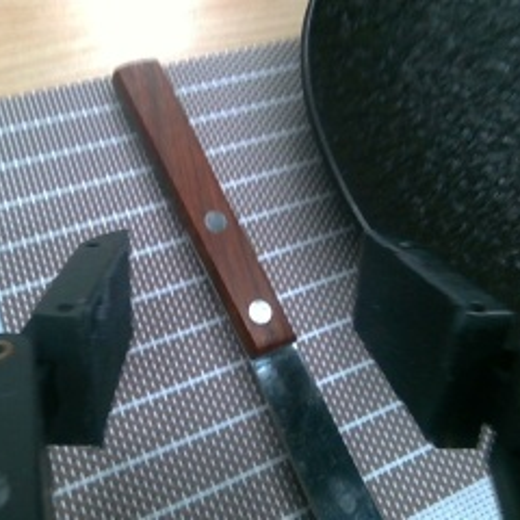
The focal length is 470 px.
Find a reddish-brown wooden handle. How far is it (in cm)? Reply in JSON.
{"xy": [144, 89], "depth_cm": 14.4}
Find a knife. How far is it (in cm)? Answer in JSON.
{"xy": [326, 471], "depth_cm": 11.3}
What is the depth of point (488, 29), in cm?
17.2
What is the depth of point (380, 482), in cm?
11.9
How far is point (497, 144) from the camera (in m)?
0.15
